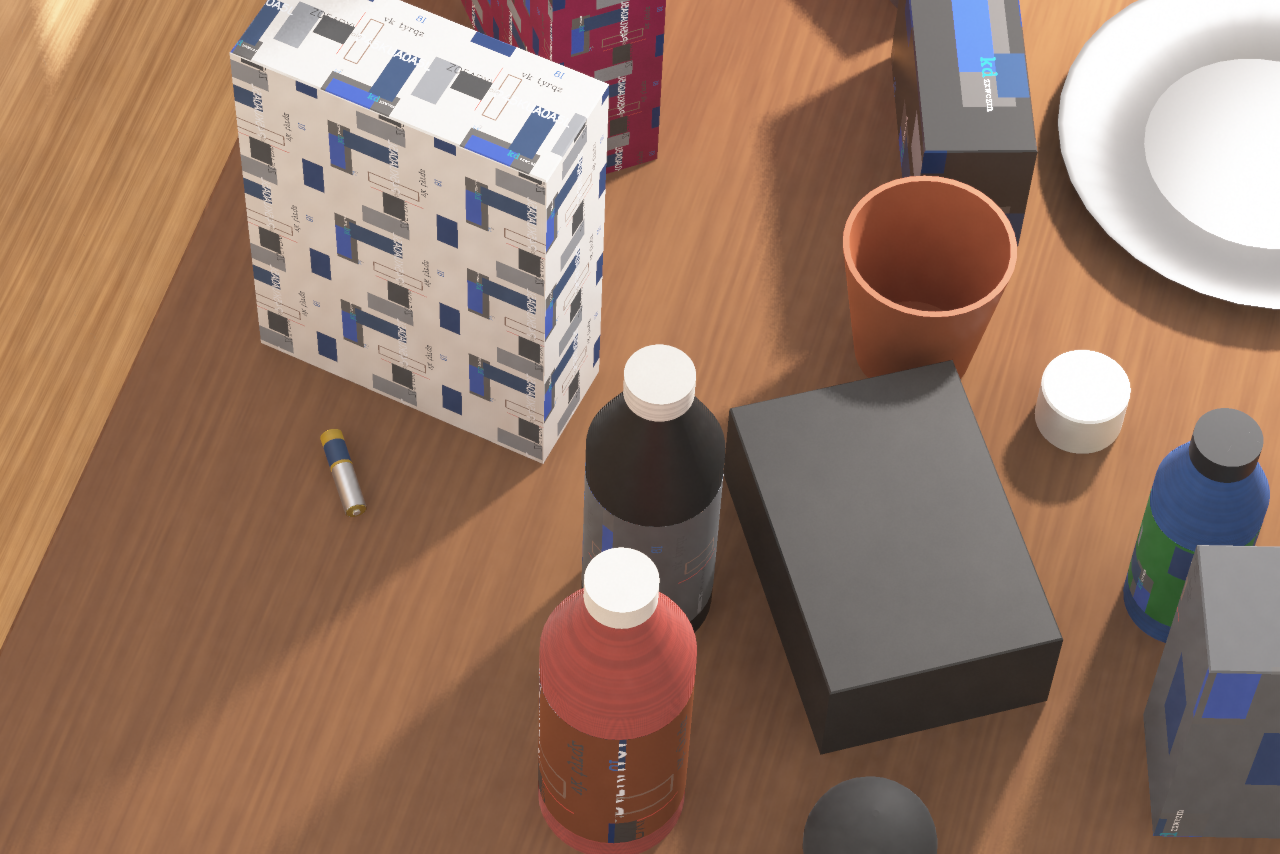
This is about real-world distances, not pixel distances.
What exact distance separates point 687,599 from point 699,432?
0.112m

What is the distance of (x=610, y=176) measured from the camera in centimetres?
172.4

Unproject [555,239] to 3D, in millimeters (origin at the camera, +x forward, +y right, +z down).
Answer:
(1494, -36, -81)

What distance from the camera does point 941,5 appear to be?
5.544ft

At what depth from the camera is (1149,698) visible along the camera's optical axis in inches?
61.01

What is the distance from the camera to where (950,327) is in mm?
1592

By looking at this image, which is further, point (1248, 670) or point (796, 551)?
point (796, 551)

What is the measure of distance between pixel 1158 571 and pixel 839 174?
0.294 metres

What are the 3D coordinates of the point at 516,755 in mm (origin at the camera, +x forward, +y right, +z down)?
(1546, -55, 146)

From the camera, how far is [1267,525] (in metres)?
1.623

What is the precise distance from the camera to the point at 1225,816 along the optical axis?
1.516 metres

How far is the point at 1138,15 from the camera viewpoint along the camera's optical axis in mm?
1771

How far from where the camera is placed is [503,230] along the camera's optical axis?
1.490m

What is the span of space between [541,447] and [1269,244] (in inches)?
14.95

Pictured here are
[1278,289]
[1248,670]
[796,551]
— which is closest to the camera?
[1248,670]

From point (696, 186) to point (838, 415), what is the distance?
0.629ft

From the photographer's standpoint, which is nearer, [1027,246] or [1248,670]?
[1248,670]
